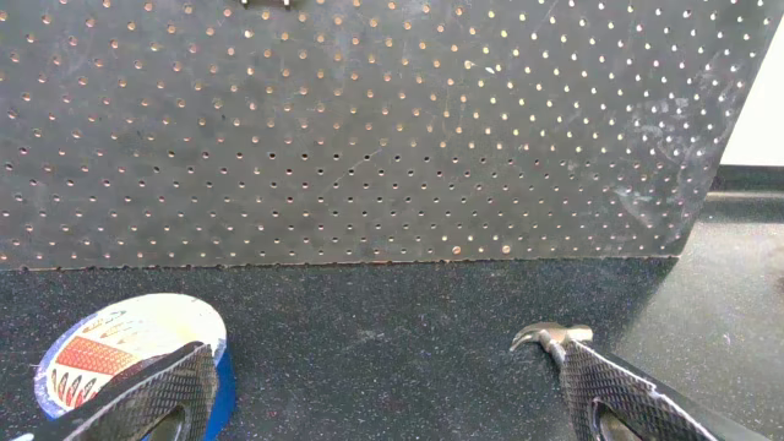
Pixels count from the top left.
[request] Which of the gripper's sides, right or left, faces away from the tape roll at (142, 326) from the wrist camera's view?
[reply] right
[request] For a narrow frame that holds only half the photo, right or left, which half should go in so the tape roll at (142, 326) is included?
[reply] left
